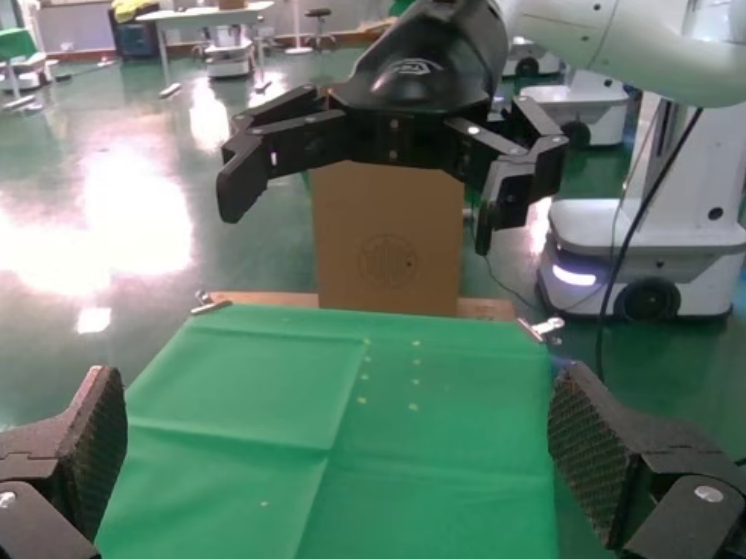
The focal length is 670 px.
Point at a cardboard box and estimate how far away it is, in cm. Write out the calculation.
Pixel: (388, 236)
Edge pixels: (314, 237), (461, 241)
Size in pixels = √((461 − 314)² + (241 − 237)²) = 147 px
Real size ≈ 42.0 cm
Distance = focal length × real size / size in pixels = 670 × 42.0 / 147 = 191.4 cm
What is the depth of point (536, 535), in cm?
72.5
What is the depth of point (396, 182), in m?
1.799
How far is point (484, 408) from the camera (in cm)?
92.0
